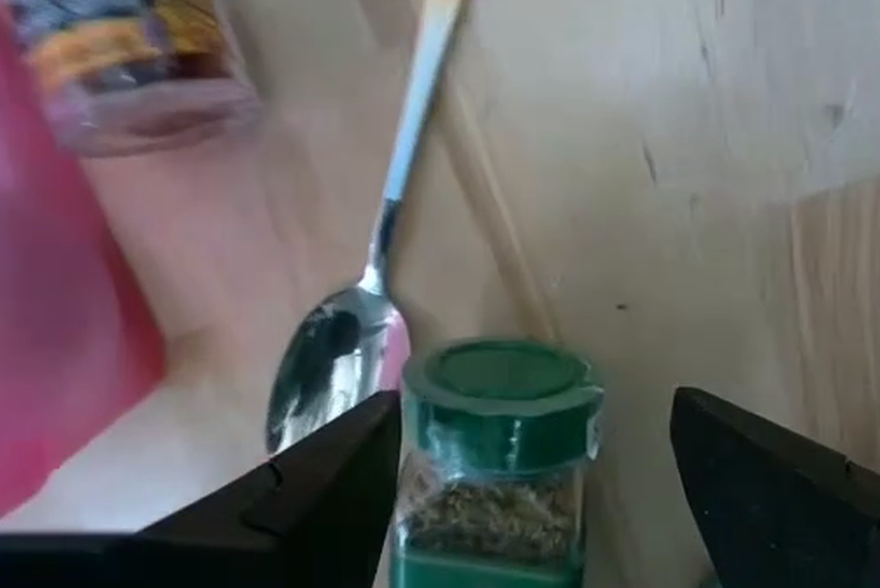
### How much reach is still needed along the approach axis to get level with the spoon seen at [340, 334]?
About 3.3 cm

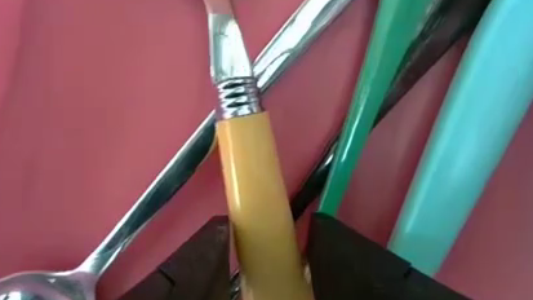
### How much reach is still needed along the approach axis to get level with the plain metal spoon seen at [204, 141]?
About 0.9 cm

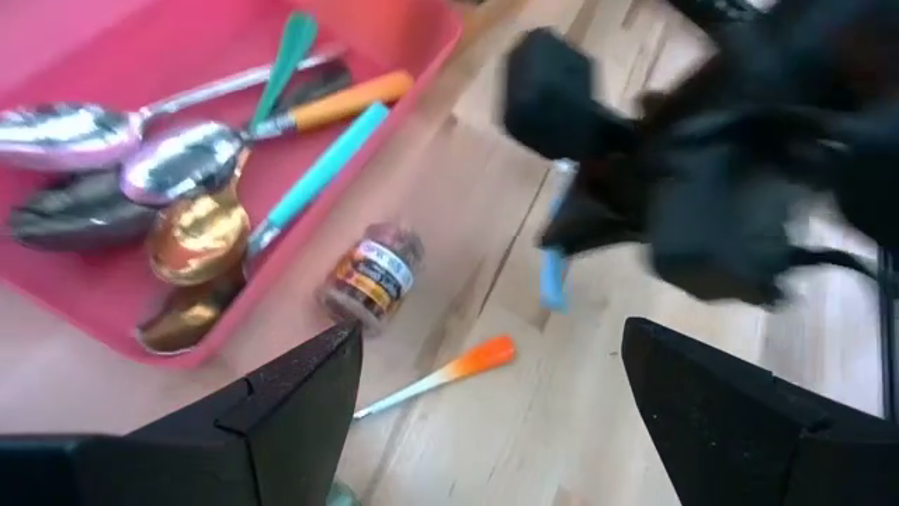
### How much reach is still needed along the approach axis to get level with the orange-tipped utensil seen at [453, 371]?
About 13.0 cm

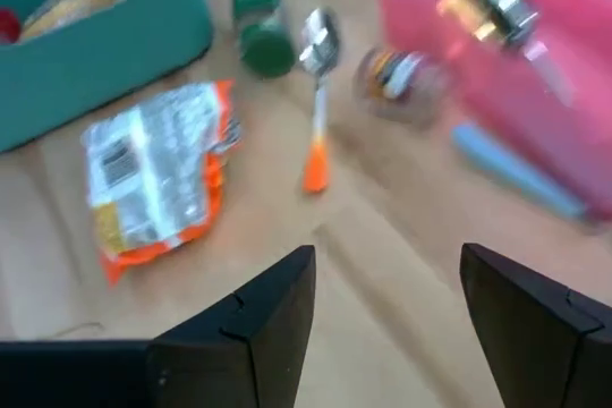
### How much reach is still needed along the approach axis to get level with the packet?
About 11.6 cm

